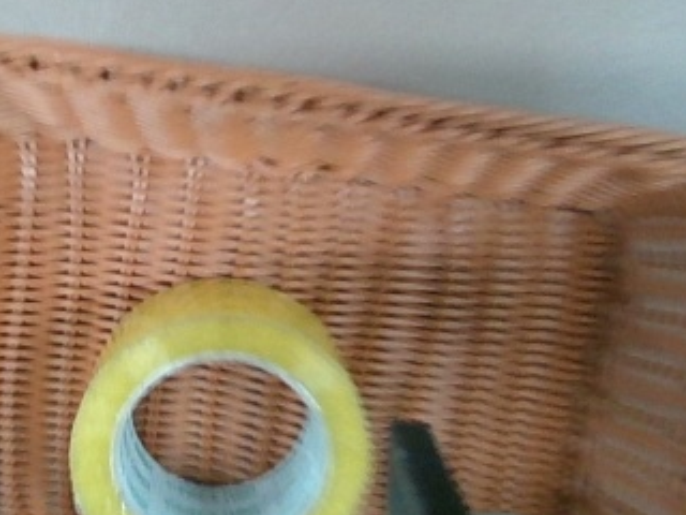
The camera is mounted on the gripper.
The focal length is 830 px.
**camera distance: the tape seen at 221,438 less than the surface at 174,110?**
No

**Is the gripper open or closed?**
It can't be told from this view.

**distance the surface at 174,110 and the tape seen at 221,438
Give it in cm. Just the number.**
15.5

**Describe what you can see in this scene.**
A yellow roll of tape with a pale inner core sits in a brown woven basket. A blurry dark object shows at the bottom edge of the view, and a plain light grey surface lies beyond the basket's rim.

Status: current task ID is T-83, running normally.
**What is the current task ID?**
The current task ID is T-83.

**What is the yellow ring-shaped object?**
It is a roll of tape.

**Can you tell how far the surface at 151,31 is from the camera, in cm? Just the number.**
32.9

